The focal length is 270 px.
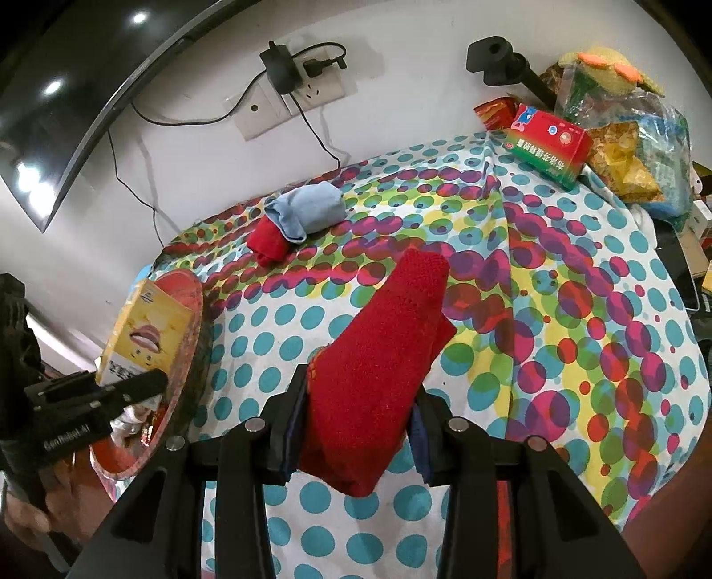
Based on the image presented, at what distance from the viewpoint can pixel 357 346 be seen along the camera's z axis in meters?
0.095

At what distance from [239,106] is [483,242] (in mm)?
384

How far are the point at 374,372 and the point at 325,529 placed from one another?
5.60 inches

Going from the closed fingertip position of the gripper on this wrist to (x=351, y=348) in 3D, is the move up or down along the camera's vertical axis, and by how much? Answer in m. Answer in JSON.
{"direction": "up", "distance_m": 0.021}

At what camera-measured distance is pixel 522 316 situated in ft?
0.579

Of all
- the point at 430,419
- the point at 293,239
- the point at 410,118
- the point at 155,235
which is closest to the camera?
the point at 430,419

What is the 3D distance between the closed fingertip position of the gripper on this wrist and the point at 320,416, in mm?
45

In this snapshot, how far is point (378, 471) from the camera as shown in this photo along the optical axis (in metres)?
0.088

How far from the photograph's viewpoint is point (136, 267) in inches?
21.32

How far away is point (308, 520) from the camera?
0.146 meters

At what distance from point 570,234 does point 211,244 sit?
0.525m

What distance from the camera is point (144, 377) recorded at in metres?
0.143

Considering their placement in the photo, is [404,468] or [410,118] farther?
[410,118]

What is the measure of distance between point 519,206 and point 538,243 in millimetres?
56

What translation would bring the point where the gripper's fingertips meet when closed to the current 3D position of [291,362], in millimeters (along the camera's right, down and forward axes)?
(-57, 15, 102)

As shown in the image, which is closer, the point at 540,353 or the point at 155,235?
the point at 540,353

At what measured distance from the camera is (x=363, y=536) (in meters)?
0.129

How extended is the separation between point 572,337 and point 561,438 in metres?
0.072

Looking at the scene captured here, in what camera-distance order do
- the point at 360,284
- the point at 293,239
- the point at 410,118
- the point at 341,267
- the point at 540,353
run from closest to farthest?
the point at 540,353 → the point at 360,284 → the point at 341,267 → the point at 293,239 → the point at 410,118

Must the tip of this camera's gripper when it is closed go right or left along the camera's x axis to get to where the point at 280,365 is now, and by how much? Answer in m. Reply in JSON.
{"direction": "left", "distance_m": 0.068}

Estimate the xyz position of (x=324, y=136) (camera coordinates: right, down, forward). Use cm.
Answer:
(-4.7, -25.8, 37.0)

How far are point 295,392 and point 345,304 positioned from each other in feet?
0.519

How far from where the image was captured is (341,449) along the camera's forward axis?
8.1 centimetres

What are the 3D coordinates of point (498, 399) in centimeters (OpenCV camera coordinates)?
(8.6, 5.8, 14.1)

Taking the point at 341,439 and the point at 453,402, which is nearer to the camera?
the point at 341,439

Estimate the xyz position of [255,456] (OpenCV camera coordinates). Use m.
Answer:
(-0.029, 0.044, 0.066)

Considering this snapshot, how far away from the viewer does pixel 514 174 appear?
266mm
